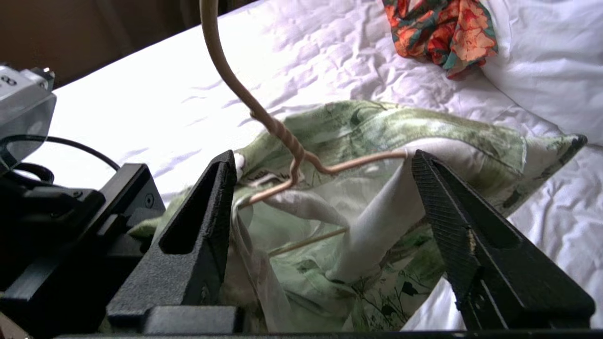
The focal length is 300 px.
The picture puts the spot at (93, 140) at a depth of 24.2 inches.
Looking at the orange patterned garment at pixel (443, 33) and the spot at (116, 145), the one further back is the orange patterned garment at pixel (443, 33).
Relative to the camera, the pillow at pixel (551, 60) sits at a depth of 26.5 inches.
For the spot at (62, 39) versus the spot at (289, 99), closer to the camera is the spot at (289, 99).
In camera coordinates, the spot at (553, 118) has a depth of 28.0 inches.
